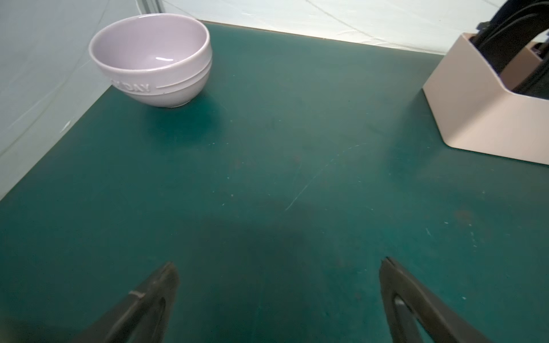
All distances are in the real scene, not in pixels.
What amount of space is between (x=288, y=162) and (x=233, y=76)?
6.43 inches

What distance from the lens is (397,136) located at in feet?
0.754

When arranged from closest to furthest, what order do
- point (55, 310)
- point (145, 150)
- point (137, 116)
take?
point (55, 310) < point (145, 150) < point (137, 116)

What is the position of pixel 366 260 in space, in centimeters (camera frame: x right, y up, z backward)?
(7.4, -6.8, -15.1)

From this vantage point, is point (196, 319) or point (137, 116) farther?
point (137, 116)

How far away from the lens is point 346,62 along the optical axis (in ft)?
1.051

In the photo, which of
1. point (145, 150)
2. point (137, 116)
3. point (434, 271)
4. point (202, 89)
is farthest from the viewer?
point (202, 89)

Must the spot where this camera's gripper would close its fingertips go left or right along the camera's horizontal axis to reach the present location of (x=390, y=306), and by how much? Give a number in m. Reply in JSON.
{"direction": "right", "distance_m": 0.050}

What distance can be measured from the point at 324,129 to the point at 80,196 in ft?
0.818

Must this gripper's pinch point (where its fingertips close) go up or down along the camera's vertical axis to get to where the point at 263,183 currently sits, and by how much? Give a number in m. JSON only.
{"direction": "up", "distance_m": 0.036}

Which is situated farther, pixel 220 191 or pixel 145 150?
pixel 145 150

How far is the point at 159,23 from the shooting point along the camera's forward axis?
0.785ft

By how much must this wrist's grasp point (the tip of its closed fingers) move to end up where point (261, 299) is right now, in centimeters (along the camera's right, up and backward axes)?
(-0.8, -3.6, -3.9)

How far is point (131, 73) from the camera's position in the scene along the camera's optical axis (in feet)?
0.575

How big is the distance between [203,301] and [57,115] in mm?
283

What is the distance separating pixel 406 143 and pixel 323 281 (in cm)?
17.9

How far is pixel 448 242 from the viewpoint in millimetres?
164

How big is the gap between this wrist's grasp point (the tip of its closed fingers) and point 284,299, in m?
0.054

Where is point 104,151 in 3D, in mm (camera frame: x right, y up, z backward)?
(-172, 15, -196)

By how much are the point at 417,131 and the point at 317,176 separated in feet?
0.488

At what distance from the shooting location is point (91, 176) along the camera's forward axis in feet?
0.592

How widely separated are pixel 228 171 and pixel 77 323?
5.47 inches

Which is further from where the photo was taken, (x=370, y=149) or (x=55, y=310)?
(x=370, y=149)

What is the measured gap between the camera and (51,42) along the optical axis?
228 millimetres

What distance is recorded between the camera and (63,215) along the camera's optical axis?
15.9 centimetres

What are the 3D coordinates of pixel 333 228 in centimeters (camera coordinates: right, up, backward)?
(5.2, -4.9, -16.4)

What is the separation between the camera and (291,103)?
0.833ft
